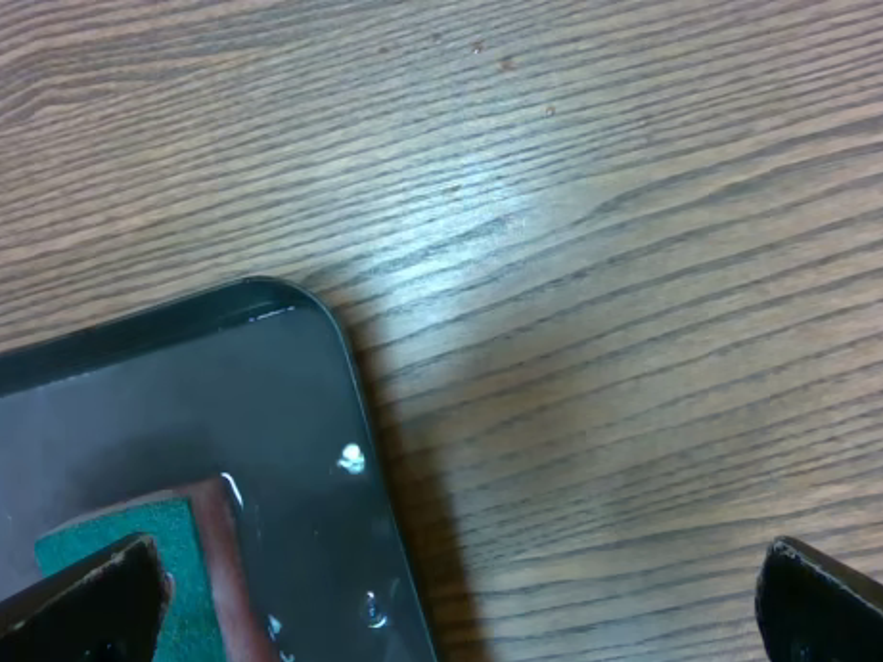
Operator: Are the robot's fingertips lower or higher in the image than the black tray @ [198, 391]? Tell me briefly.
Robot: In the image, the robot's fingertips appear lower than the black tray @ [198, 391].
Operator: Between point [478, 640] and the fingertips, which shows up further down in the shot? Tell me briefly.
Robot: In the shot, point [478, 640] appears further down.
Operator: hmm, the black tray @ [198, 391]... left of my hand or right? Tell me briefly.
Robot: Pretty sure it's left.
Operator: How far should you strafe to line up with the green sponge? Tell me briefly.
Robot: That's 3.4 inches to the left.
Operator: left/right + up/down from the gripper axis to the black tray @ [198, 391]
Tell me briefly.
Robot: It's 3.7 inches to the left and 1.4 inches down.
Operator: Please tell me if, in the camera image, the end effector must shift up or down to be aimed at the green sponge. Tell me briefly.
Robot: It's down.
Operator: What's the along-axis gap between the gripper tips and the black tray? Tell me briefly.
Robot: About 4.8 inches, forward only.
